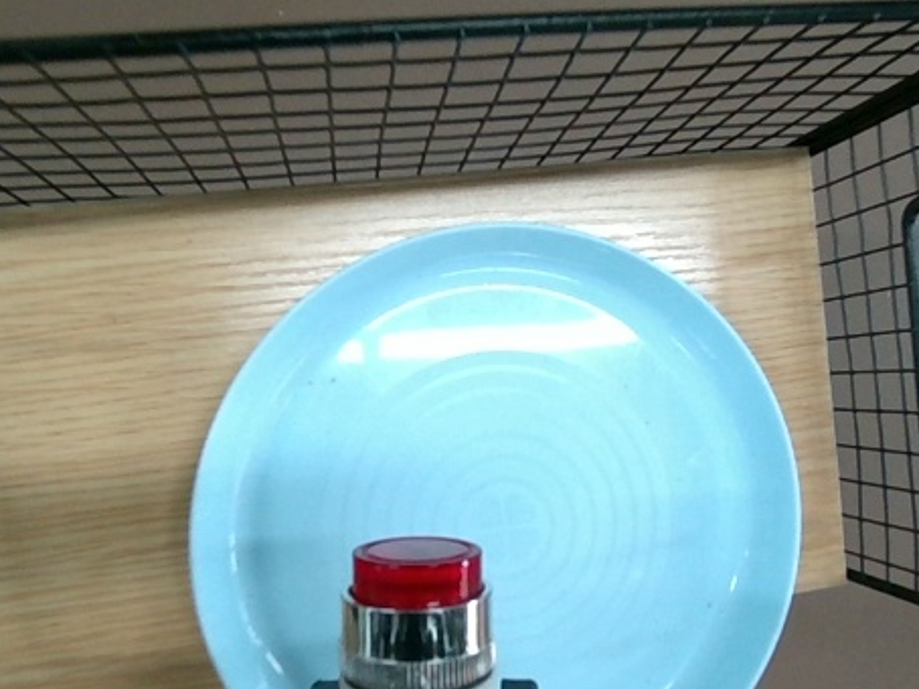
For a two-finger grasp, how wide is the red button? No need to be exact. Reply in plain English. The red button is roughly 20mm across.
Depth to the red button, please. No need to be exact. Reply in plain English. Measured from the camera, the red button is 120mm away.
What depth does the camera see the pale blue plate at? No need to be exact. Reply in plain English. Seen from the camera, the pale blue plate lies at a depth of 251mm.
